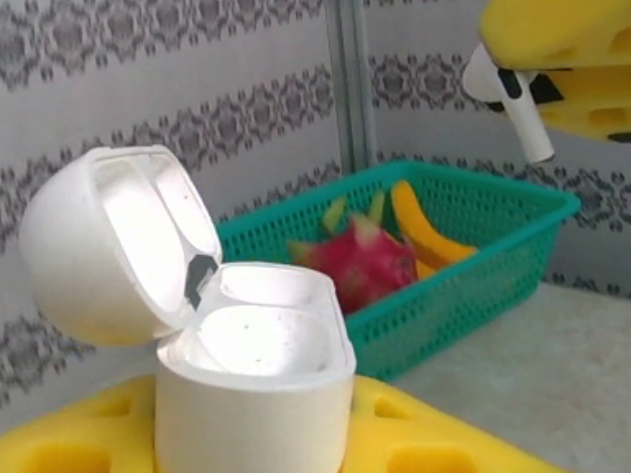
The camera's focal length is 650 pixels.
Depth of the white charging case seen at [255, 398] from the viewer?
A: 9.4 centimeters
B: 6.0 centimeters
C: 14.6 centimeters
B
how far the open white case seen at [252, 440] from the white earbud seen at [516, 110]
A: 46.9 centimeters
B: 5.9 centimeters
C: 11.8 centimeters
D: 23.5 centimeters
C
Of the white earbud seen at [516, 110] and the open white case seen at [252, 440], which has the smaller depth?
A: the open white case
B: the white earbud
A
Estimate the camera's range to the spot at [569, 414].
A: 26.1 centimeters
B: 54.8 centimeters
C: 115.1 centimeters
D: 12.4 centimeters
B
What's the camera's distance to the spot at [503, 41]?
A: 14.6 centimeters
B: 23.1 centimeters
A
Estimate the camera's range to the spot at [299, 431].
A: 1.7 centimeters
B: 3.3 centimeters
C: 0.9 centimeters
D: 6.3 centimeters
D
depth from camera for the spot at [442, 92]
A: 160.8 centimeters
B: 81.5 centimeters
B
